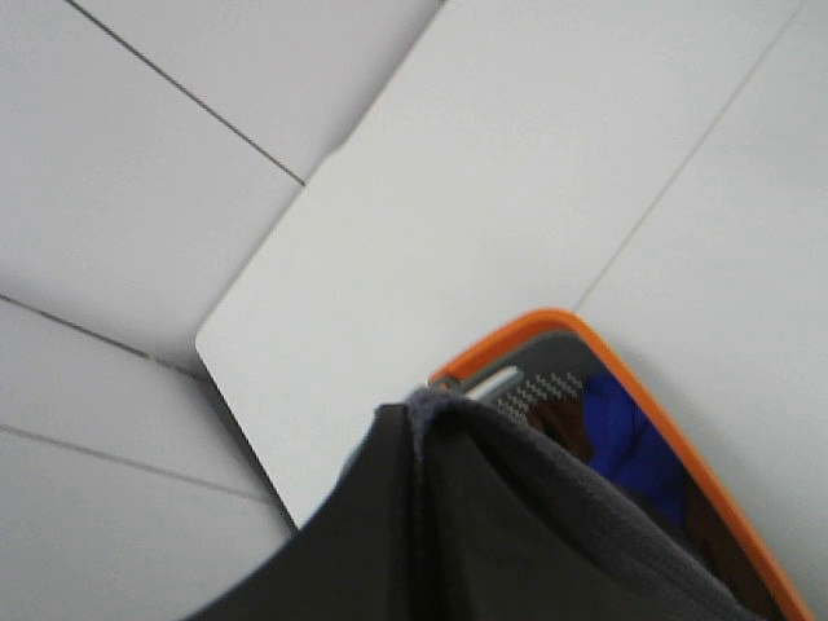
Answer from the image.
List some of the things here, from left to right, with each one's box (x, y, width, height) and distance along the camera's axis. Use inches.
1. orange storage bin: [430, 309, 384, 311]; 21.1 in
2. brown object: [528, 400, 66, 62]; 22.1 in
3. blue cloth: [583, 375, 103, 154]; 20.2 in
4. brown object: [686, 477, 98, 143]; 18.2 in

